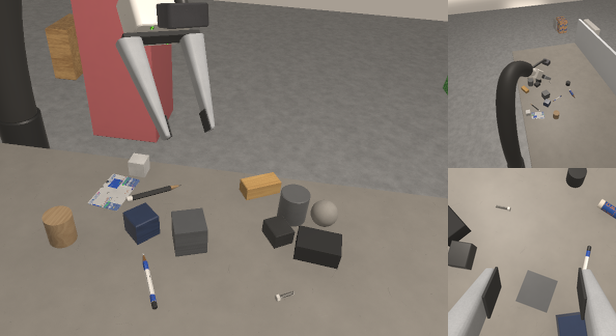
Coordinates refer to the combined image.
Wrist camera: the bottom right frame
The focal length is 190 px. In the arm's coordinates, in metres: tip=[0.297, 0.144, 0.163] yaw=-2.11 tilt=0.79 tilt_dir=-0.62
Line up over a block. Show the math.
Block: pixel (461, 255)
Going straight down, the gripper lands at: (538, 287)
Error right in the image ≈ -0.122 m
Error up in the image ≈ 0.047 m
Image right, in the arm's axes = (cos(yaw), sin(yaw)) = (cos(-2.11), sin(-2.11)) = (-0.513, -0.858)
Image up, in the arm's axes = (-sin(yaw), cos(yaw)) = (0.858, -0.513)
Move = error right × image right + error up × image up = -0.122 × (-0.513, -0.858) + 0.047 × (0.858, -0.513) = (0.103, 0.081) m
Target = tip + move = (0.297, 0.144) + (0.103, 0.081) = (0.400, 0.225) m
Length of the move = √(0.103² + 0.081²) = 0.131 m
Lined up before moving (within 0.02 m)? 0.131 ≥ 0.02, so no
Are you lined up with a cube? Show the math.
Cube: pixel (537, 291)
Going straight down, the gripper lands at: (538, 287)
Error right in the image ≈ -0.002 m
Error up in the image ≈ -0.006 m
Image right, in the arm's axes = (cos(yaw), sin(yaw)) = (cos(-2.11), sin(-2.11)) = (-0.513, -0.858)
Image up, in the arm's axes = (-sin(yaw), cos(yaw)) = (0.858, -0.513)
Move = error right × image right + error up × image up = -0.002 × (-0.513, -0.858) + (-0.006) × (0.858, -0.513) = (-0.004, 0.005) m
Target = tip + move = (0.297, 0.144) + (-0.004, 0.005) = (0.293, 0.149) m
Length of the move = √((-0.004)² + 0.005²) = 0.006 m
Lined up (within 0.02 m)? 0.006 < 0.02, so yes
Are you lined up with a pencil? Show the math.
Pencil: pixel (587, 257)
Going straight down, the gripper lands at: (538, 287)
Error right in the image ≈ 0.081 m
Error up in the image ≈ 0.053 m
Image right, in the arm's axes = (cos(yaw), sin(yaw)) = (cos(-2.11), sin(-2.11)) = (-0.513, -0.858)
Image up, in the arm's axes = (-sin(yaw), cos(yaw)) = (0.858, -0.513)
Move = error right × image right + error up × image up = 0.081 × (-0.513, -0.858) + 0.053 × (0.858, -0.513) = (0.004, -0.097) m
Target = tip + move = (0.297, 0.144) + (0.004, -0.097) = (0.301, 0.047) m
Length of the move = √(0.004² + (-0.097)²) = 0.097 m
Lined up (within 0.02 m)? 0.097 ≥ 0.02, so no
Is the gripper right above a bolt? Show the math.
Bolt: pixel (503, 207)
Going straight down, the gripper lands at: (538, 287)
Error right in the image ≈ -0.068 m
Error up in the image ≈ 0.140 m
Image right, in the arm's axes = (cos(yaw), sin(yaw)) = (cos(-2.11), sin(-2.11)) = (-0.513, -0.858)
Image up, in the arm's axes = (-sin(yaw), cos(yaw)) = (0.858, -0.513)
Move = error right × image right + error up × image up = -0.068 × (-0.513, -0.858) + 0.140 × (0.858, -0.513) = (0.155, -0.013) m
Target = tip + move = (0.297, 0.144) + (0.155, -0.013) = (0.452, 0.131) m
Length of the move = √(0.155² + (-0.013)²) = 0.156 m
Lined up (within 0.02 m)? 0.156 ≥ 0.02, so no
